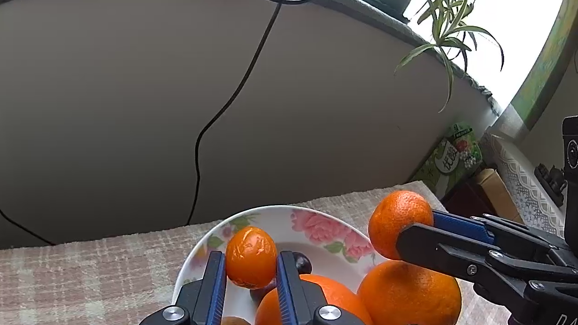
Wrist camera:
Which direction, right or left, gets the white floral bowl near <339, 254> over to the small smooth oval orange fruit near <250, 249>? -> Left.
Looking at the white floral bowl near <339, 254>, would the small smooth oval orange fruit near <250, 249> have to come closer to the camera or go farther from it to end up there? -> Farther.
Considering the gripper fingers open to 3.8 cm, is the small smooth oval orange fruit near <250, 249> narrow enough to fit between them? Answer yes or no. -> Yes.
